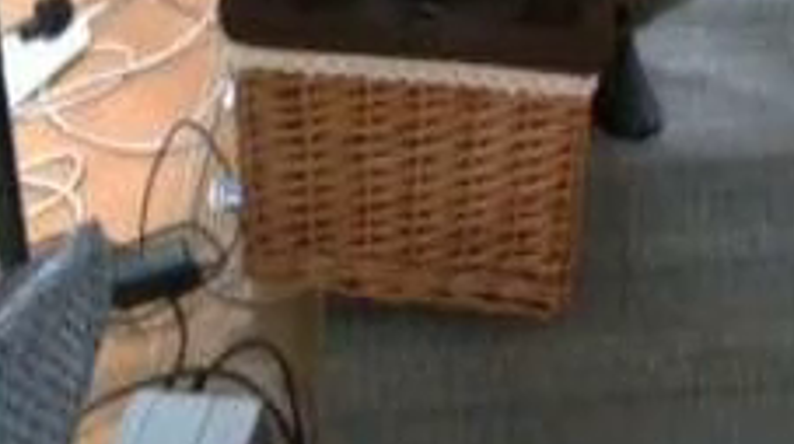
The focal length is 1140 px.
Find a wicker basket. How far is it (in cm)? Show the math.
Pixel: (403, 180)
Edge pixels: (242, 166), (580, 197)
Apparent size = √((580 - 242)² + (197 - 166)²) = 339 px
Real size ≈ 29.3 cm
Depth = focal length · real size / apparent size = 1140 · 29.3 / 339 = 98.5 cm
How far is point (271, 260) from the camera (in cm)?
101.6
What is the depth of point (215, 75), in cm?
165.6
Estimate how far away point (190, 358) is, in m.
1.21
